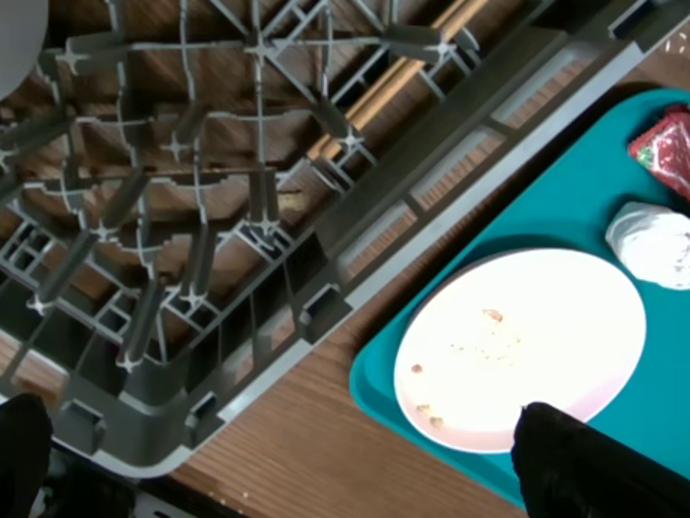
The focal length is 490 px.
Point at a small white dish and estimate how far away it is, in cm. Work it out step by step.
Pixel: (525, 335)
Opposite edges: (396, 392), (640, 300)
Apparent span = sqrt((640 - 396)^2 + (392 - 300)^2) = 261 px
Actual span ≈ 18.5 cm
Distance from the camera = focal length * actual span / apparent span = 490 * 18.5 / 261 = 34.7 cm
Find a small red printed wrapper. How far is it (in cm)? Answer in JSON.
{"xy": [671, 149], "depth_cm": 30.1}
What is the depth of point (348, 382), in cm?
38.6
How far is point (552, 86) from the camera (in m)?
0.22
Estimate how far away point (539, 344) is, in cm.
37.2
